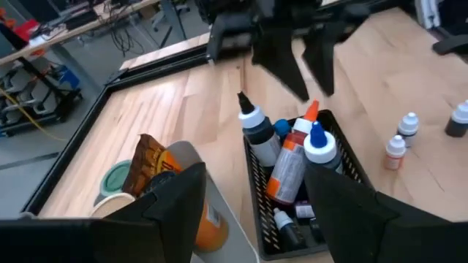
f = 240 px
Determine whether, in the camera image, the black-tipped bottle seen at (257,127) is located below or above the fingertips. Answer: Above
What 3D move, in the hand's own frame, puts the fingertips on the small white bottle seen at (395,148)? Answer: Right: 6.2 inches, then down: 1.7 inches, then forward: 5.1 inches
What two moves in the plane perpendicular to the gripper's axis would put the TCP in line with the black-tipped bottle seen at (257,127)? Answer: Right: 0.5 inches, then down: 1.1 inches
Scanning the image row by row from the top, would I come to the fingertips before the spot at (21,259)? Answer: Yes
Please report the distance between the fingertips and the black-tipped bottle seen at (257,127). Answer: 6.2 inches
